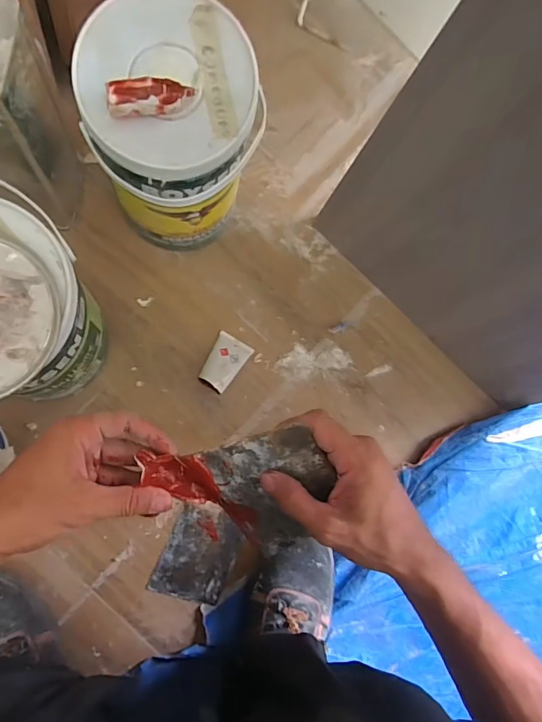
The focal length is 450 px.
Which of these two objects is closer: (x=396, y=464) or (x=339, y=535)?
(x=339, y=535)

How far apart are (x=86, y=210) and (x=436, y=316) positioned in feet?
1.650

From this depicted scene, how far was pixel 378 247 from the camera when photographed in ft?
2.098

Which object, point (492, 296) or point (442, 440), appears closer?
point (492, 296)

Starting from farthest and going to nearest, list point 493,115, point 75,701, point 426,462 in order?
1. point 426,462
2. point 493,115
3. point 75,701

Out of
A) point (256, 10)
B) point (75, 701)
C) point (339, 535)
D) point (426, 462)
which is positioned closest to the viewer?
point (75, 701)

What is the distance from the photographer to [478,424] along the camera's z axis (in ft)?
2.094

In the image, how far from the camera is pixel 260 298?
65.4 cm

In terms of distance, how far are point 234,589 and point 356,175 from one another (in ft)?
1.778

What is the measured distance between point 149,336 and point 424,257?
1.220 ft

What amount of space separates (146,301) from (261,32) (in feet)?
1.417

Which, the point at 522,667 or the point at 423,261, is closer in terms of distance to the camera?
the point at 522,667

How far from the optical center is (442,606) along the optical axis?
1.013ft

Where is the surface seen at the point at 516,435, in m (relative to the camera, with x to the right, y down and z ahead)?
(0.336, 0.107, 0.644)

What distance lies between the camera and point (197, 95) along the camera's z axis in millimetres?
447

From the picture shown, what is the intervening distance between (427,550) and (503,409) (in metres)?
0.436

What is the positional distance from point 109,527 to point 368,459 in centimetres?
40.5

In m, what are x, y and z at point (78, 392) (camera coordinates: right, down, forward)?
(-0.257, 0.044, 0.585)

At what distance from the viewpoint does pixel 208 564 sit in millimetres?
580

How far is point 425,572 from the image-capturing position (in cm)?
31.0

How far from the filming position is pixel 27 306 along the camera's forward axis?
1.255ft

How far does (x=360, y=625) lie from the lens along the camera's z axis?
0.606 m

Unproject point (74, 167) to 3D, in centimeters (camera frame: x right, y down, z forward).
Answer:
(-26.8, -26.0, 62.1)
